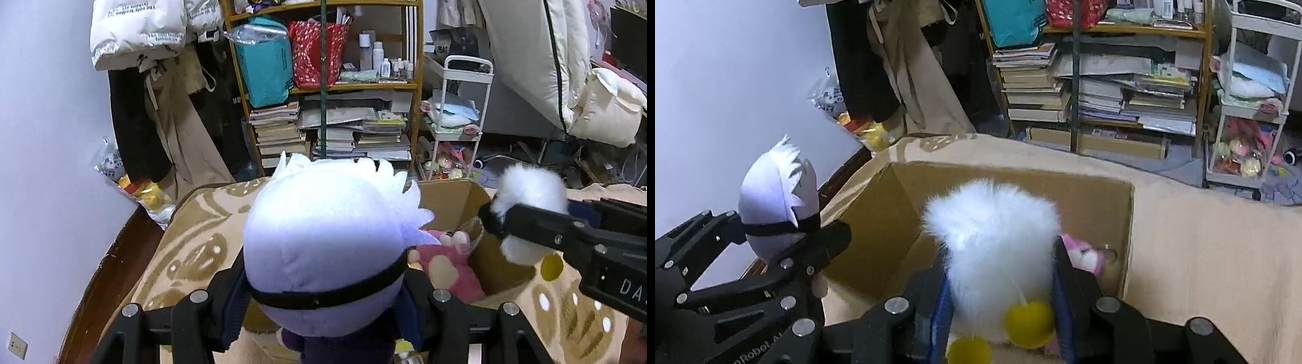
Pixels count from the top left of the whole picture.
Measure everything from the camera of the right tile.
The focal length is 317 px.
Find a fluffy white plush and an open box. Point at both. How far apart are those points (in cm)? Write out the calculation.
Fluffy white plush: pixel (992, 244), depth ≈ 9.9 cm
Open box: pixel (1105, 193), depth ≈ 24.2 cm
Gap across the image ≈ 8.6 cm
Depth gap = 24.2 - 9.9 = 14.3 cm
Total distance = sqrt(gap across the image^2 + depth gap^2) = sqrt(8.6^2 + 14.3^2) = 16.7 cm
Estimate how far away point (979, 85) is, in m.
1.163
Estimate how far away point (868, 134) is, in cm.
110.6
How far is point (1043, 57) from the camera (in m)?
0.915
